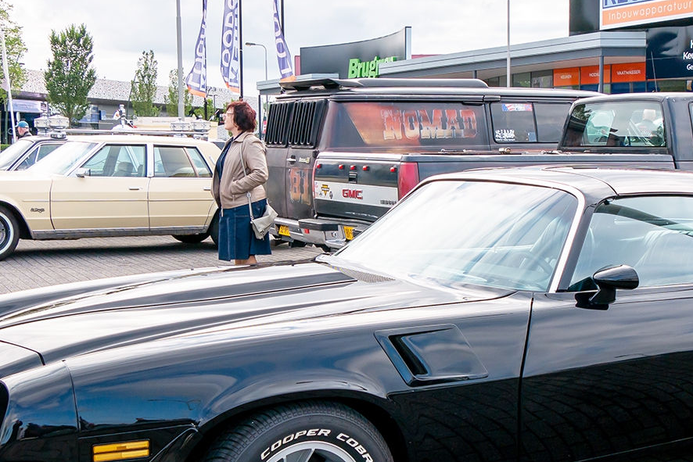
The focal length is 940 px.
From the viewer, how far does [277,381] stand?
9.78 ft

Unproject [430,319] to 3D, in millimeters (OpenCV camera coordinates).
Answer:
(299, 314, 3324)

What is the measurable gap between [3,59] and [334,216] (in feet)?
147

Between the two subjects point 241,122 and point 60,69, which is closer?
point 241,122

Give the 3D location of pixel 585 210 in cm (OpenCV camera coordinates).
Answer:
(97, -8, 376)

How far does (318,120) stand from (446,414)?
8263mm

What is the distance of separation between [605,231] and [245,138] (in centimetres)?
526

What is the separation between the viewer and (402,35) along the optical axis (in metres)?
45.6

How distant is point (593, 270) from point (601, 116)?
23.0ft

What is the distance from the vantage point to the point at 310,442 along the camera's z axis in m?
3.01

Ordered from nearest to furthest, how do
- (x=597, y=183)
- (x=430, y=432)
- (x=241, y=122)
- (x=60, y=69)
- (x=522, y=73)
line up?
1. (x=430, y=432)
2. (x=597, y=183)
3. (x=241, y=122)
4. (x=522, y=73)
5. (x=60, y=69)

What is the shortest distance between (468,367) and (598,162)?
253 inches

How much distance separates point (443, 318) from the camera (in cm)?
334

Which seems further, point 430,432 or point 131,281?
point 131,281

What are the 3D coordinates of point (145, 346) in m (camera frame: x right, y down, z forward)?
(-0.64, 0.37, 3.07)

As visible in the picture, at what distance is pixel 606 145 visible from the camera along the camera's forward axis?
1005 cm

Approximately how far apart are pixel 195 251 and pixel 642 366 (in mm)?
10631

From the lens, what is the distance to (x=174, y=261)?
40.4ft

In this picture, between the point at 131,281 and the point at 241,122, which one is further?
the point at 241,122

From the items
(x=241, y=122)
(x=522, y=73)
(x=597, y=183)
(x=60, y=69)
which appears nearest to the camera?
(x=597, y=183)

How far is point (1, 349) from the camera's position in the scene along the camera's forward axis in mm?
3357

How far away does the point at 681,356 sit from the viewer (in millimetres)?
3649

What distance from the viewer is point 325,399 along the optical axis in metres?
3.07
